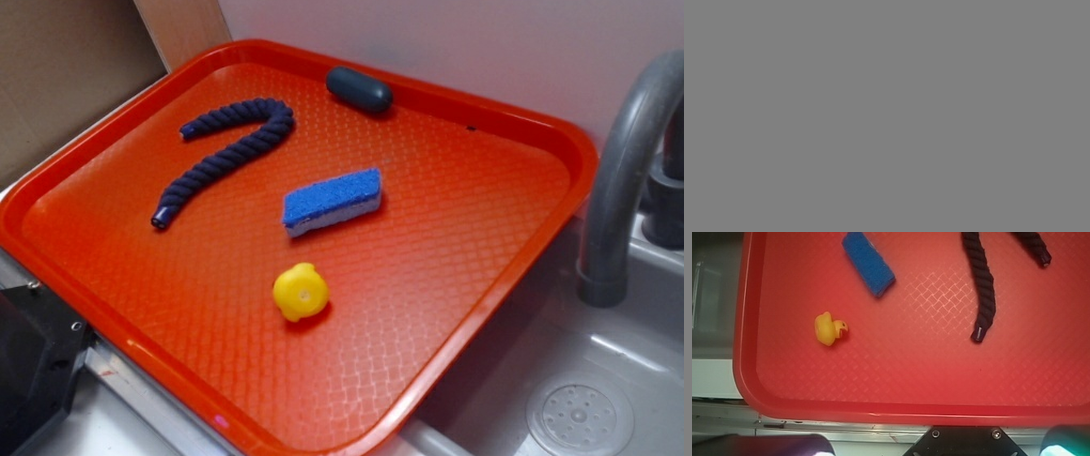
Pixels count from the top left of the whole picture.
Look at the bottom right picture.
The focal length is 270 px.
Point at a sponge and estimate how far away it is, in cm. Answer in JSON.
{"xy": [868, 260], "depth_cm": 26.9}
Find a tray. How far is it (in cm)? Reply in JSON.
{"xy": [929, 397], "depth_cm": 28.2}
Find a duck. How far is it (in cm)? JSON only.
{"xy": [829, 328], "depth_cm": 26.2}
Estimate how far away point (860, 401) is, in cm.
28.2
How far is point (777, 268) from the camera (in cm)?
29.1
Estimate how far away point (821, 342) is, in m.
0.286
